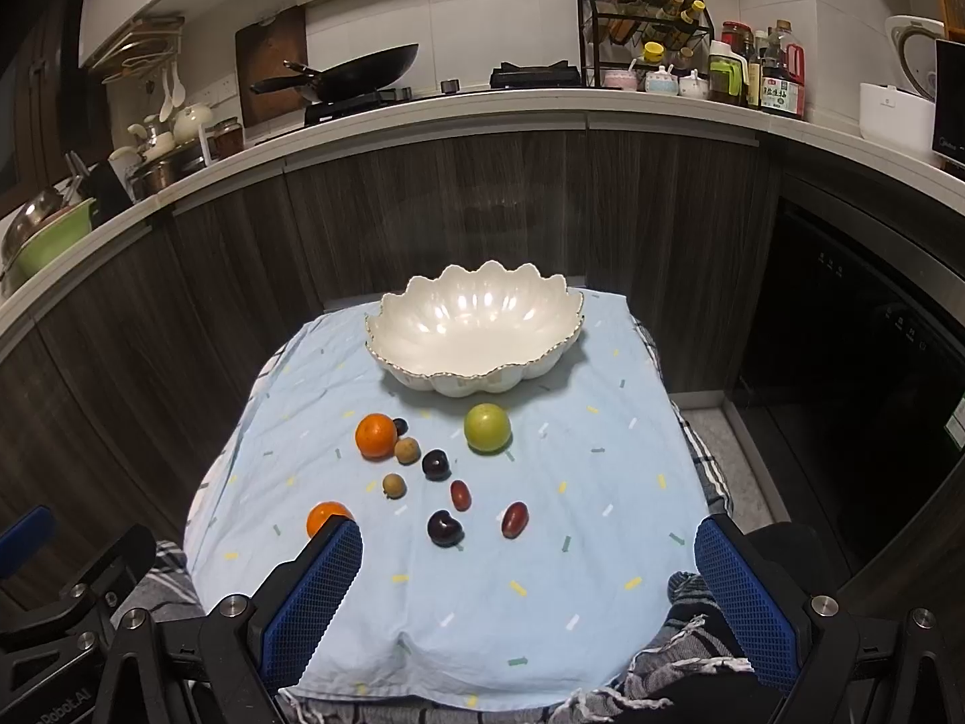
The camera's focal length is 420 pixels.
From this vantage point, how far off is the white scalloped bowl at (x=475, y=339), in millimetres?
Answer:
Its depth is about 577 mm.
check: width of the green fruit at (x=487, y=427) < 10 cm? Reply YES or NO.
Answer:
YES
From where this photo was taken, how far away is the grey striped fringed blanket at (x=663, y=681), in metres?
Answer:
Around 0.193 m.
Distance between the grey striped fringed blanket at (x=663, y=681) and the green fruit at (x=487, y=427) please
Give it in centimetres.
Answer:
Somewhere around 28.0 cm.
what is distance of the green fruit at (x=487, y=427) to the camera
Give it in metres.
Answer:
That's 0.405 m.
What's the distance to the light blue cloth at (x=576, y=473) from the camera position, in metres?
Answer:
I'd say 0.394 m.
